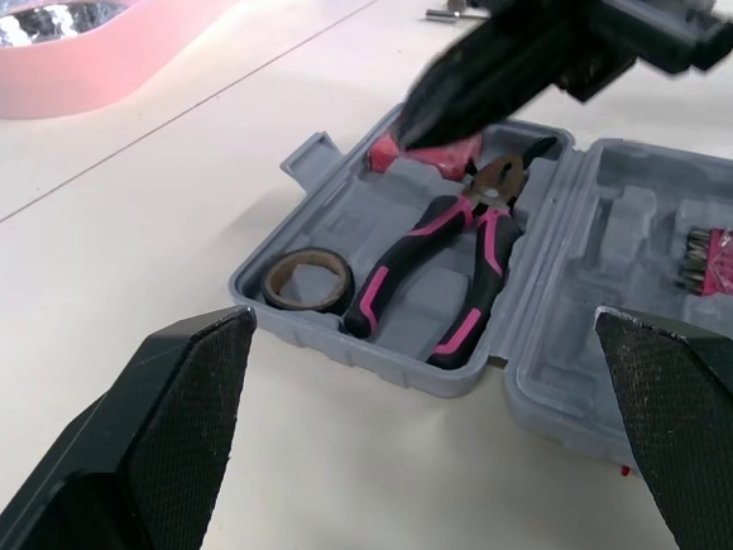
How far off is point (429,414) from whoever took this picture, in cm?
19.3 cm

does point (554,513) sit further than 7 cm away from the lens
yes

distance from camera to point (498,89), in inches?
6.9 in

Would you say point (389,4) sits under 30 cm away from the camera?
no

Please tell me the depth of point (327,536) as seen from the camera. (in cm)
16.5 cm

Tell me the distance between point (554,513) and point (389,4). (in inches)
21.1 in

